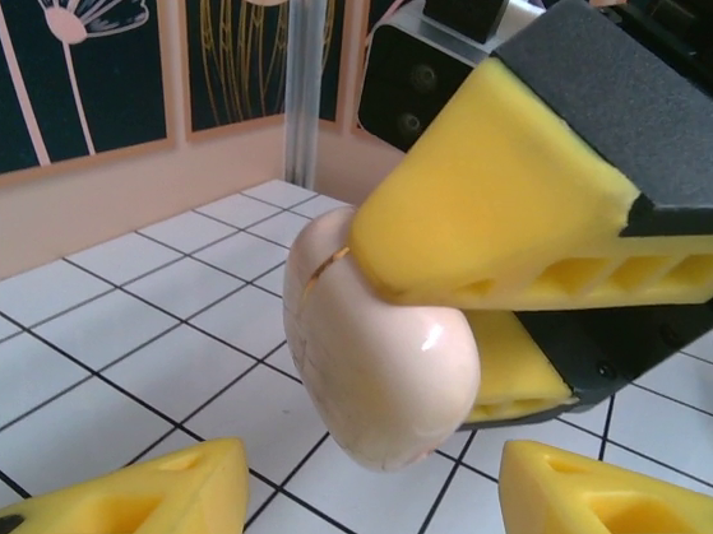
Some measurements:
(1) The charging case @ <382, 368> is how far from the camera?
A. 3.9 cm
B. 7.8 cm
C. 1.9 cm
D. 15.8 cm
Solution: B. 7.8 cm
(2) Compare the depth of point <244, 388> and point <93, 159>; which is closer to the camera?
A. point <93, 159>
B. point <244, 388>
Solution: B. point <244, 388>
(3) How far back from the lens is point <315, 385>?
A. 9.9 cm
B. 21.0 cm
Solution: A. 9.9 cm
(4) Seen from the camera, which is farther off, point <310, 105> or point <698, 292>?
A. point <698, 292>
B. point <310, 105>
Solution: B. point <310, 105>
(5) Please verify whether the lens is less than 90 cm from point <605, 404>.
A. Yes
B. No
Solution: A. Yes
